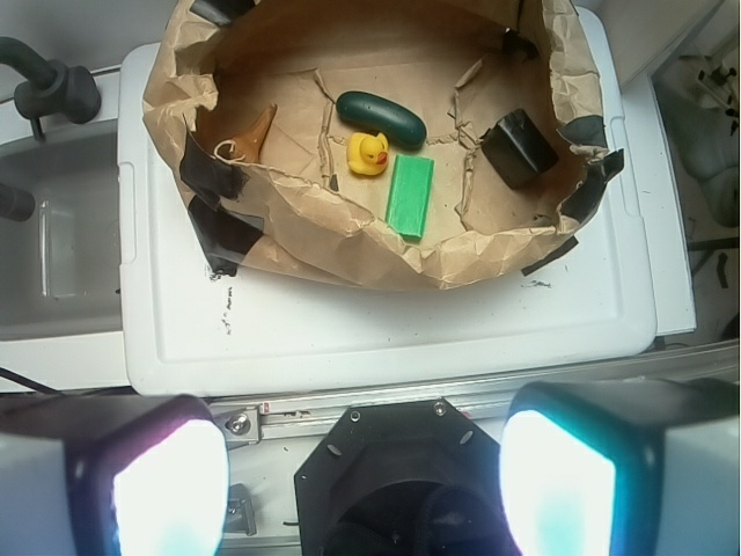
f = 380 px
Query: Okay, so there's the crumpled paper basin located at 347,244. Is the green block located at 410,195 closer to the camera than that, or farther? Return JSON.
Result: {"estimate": "farther"}
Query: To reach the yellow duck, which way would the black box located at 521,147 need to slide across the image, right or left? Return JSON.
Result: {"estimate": "left"}
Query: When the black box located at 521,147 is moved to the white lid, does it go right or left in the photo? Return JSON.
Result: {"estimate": "left"}
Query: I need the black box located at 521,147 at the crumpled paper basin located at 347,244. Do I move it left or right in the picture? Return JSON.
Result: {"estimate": "left"}
